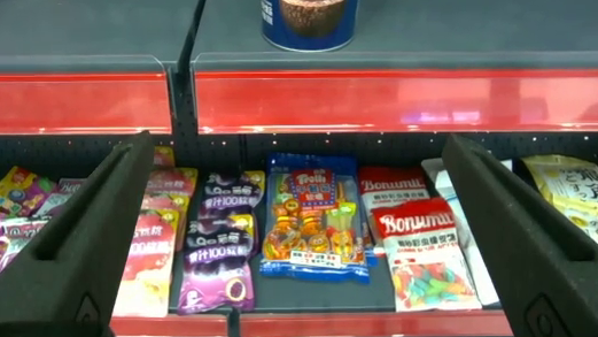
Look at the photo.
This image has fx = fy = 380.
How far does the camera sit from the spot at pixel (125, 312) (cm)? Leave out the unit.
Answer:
49.3
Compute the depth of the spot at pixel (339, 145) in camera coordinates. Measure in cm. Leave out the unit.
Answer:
69.4
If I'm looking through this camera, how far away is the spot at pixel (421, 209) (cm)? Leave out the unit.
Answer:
61.9
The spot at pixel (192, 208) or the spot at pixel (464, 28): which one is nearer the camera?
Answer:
spot at pixel (464, 28)
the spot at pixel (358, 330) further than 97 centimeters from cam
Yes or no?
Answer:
No.
